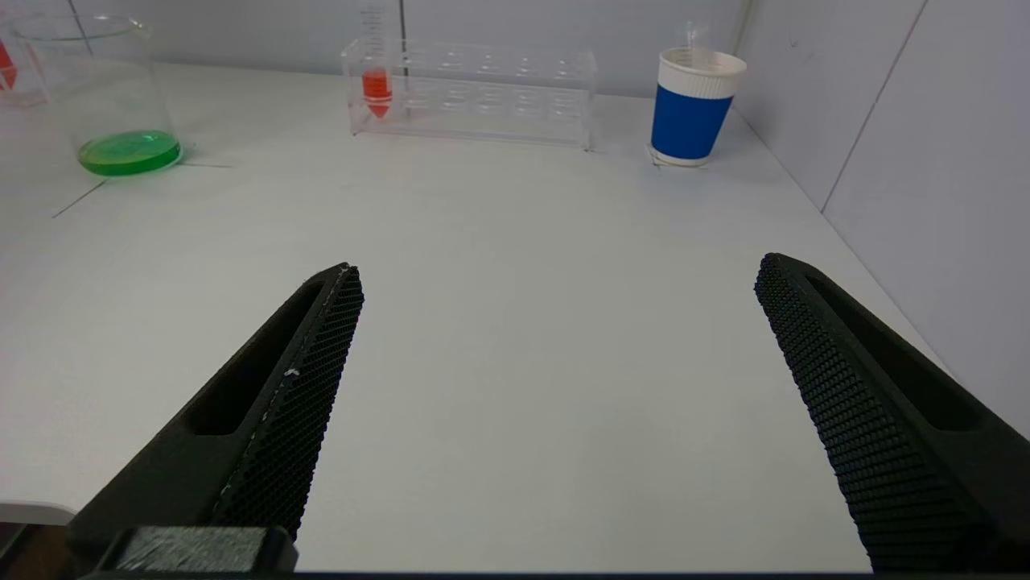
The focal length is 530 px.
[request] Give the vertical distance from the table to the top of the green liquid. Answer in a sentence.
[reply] Its top is 1.2 inches up.
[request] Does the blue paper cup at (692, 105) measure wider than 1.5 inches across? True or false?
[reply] true
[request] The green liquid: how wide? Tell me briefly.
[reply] Something like 1.3 inches.
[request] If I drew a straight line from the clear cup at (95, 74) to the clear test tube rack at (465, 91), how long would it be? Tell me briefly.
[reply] 14.0 inches
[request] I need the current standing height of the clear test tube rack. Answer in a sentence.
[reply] Its top is 1.4 inches up.
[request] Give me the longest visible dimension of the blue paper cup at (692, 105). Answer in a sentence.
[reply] It comes to about 3.5 inches.
